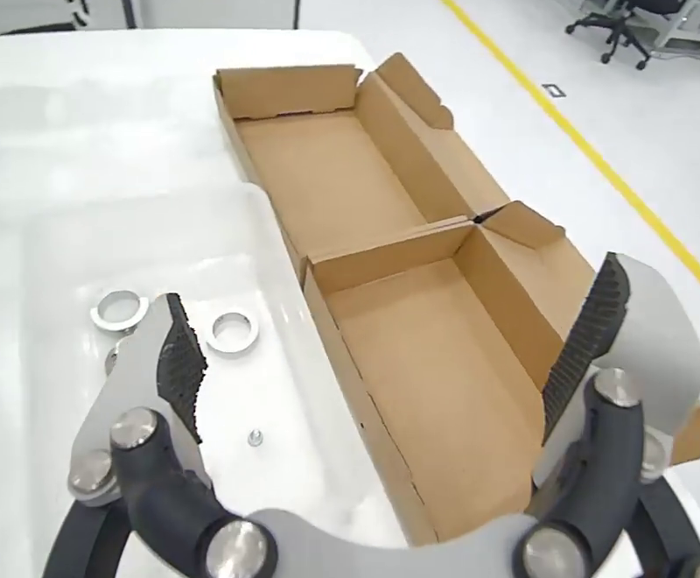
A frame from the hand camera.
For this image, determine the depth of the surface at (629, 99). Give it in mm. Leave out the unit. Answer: 2444
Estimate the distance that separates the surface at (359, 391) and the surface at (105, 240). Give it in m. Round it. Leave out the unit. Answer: 0.27
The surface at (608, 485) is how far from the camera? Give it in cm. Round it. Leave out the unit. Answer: 6
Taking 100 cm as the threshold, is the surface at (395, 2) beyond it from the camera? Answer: yes
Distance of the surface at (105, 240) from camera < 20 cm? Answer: no
